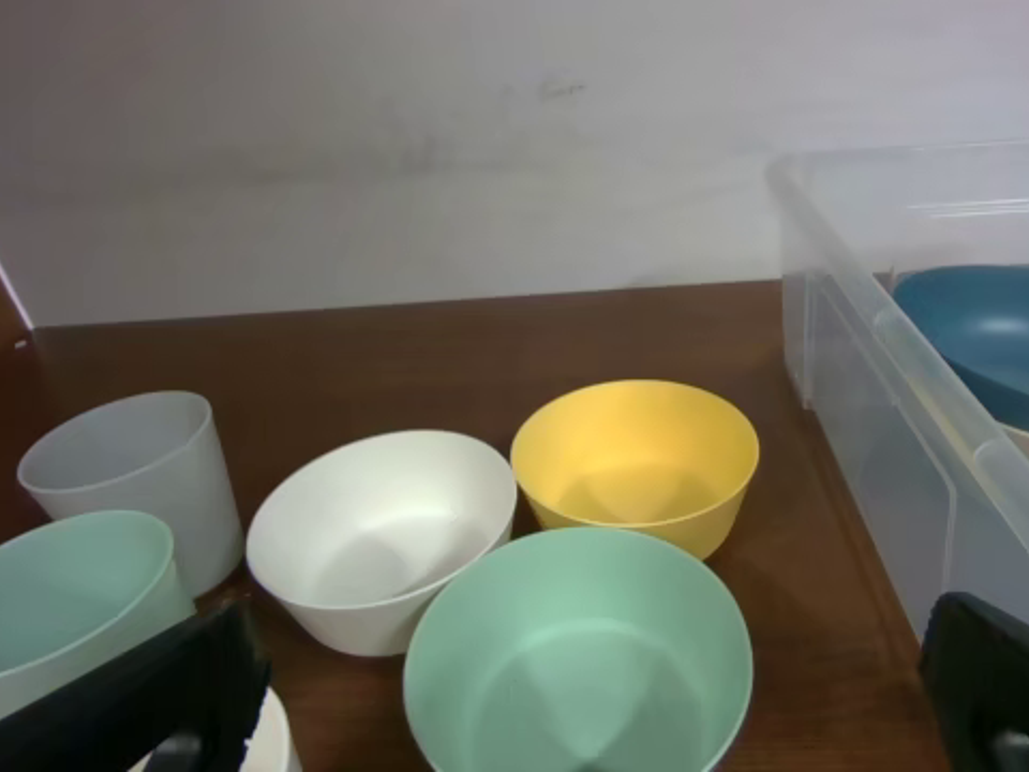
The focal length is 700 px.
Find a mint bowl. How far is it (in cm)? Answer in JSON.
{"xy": [579, 665], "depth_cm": 28.2}
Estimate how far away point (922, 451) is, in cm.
23.7
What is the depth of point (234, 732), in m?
0.088
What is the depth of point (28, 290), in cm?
62.1
